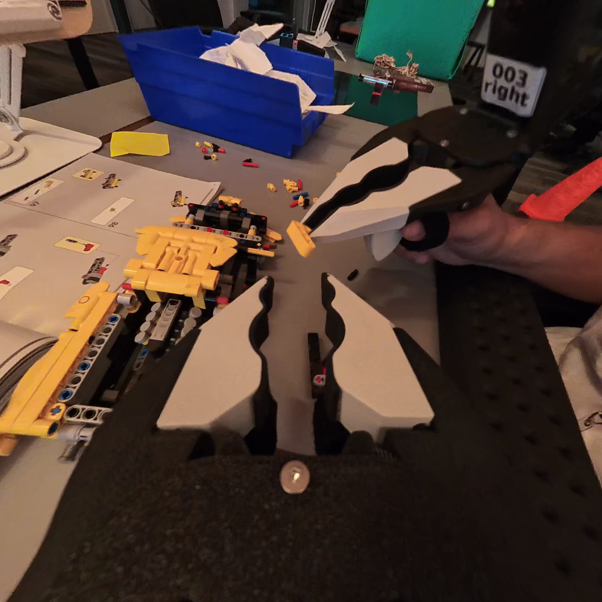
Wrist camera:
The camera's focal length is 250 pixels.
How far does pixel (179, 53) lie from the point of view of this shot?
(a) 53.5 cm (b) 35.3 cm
(b)
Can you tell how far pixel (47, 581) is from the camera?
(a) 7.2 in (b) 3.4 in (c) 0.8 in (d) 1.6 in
(d)
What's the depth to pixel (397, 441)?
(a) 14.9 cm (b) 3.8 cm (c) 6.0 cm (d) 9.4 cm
(c)
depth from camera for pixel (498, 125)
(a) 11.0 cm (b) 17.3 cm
(b)
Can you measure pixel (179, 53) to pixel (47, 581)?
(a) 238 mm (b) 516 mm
(b)
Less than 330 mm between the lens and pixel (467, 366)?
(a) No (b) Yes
(b)
